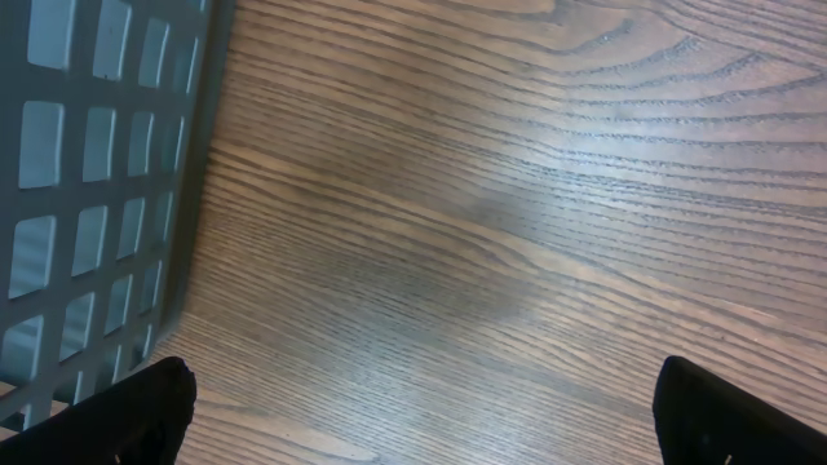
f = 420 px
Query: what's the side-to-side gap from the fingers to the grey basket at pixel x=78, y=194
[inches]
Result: It's 5 inches left.
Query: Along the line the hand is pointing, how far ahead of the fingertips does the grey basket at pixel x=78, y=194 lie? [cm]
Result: 6 centimeters along the approach axis.
